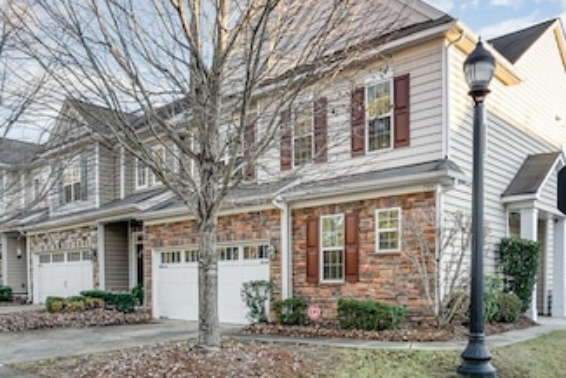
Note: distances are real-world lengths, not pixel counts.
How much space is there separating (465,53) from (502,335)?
20.1 feet

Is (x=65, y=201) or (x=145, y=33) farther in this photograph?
(x=65, y=201)

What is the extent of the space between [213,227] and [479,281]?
11.9 feet

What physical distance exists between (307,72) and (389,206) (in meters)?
5.05

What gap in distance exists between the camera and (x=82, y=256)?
19.6 meters

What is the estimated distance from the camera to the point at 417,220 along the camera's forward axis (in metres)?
10.7

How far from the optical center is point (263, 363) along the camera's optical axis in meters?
6.80

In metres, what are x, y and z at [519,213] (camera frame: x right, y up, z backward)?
(6.21, -0.66, -13.59)

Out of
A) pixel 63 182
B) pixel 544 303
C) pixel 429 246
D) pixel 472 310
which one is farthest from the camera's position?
pixel 63 182

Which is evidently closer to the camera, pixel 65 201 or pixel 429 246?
pixel 429 246

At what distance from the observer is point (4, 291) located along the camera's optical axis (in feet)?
71.7

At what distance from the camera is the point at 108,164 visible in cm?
1988

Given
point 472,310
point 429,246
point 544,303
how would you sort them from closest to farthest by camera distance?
1. point 472,310
2. point 429,246
3. point 544,303

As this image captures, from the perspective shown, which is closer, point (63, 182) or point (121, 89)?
point (121, 89)

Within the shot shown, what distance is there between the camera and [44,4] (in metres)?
6.73

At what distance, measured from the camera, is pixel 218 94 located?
707cm

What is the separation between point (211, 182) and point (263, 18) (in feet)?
7.33

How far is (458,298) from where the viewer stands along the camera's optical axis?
10.2 m

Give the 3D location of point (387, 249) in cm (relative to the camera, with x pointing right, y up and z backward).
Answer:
(223, -131, -1105)

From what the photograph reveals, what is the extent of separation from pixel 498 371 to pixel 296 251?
635cm

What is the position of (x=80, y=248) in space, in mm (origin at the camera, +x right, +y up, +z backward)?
(-7555, -2260, -19739)

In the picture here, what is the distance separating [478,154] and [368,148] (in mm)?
5530

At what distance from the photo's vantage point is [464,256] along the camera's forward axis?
10921 millimetres
